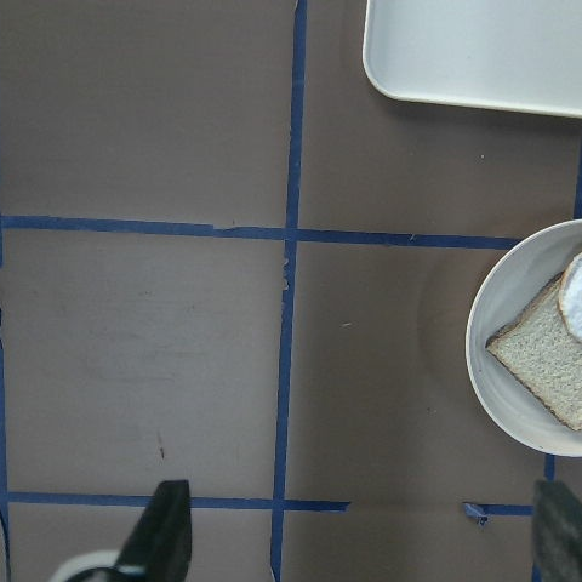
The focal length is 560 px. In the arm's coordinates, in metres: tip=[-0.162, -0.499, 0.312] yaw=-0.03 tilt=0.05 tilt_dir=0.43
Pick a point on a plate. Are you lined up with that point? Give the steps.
Plate: pixel (505, 401)
Spot straight below the gripper: (314, 325)
Offset right in the picture ≈ 0.162 m
Offset up in the picture ≈ -0.068 m
Picture right, in the arm's axes = (cos(yaw), sin(yaw)) = (cos(-0.03), sin(-0.03)) = (1.000, -0.030)
Picture up, in the arm's axes = (-sin(yaw), cos(yaw)) = (0.030, 1.000)
Move = offset right × picture right + offset up × picture up = 0.162 × (1.000, -0.030) + (-0.068) × (0.030, 1.000) = (0.160, -0.073) m
Goal = tip + move = (-0.162, -0.499) + (0.160, -0.073) = (-0.002, -0.572) m
Distance to move = √(0.160² + (-0.073)²) = 0.176 m
Lined up (within 0.02 m)? 0.176 ≥ 0.02, so no
